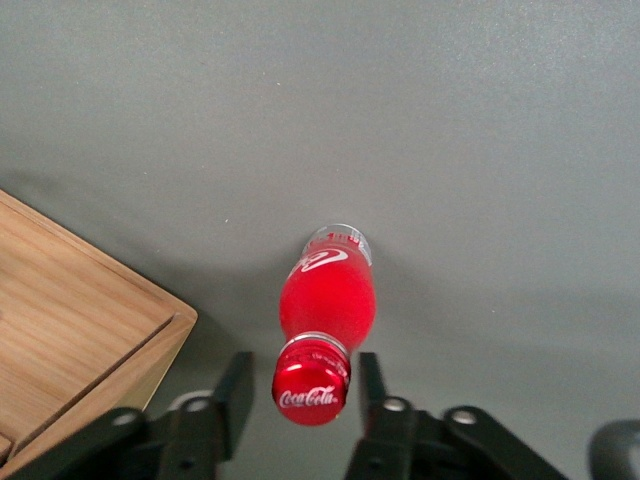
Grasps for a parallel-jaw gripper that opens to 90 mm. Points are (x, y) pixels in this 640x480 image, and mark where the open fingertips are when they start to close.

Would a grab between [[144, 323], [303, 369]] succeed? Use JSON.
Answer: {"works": false, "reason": "finger_hits_object"}

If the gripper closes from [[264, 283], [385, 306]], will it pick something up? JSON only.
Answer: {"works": false, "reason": "slips"}

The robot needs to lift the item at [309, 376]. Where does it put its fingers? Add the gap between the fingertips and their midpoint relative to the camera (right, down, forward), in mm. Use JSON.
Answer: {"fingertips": [[257, 341], [374, 360]], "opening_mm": 50, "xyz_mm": [-4, 47, 163]}

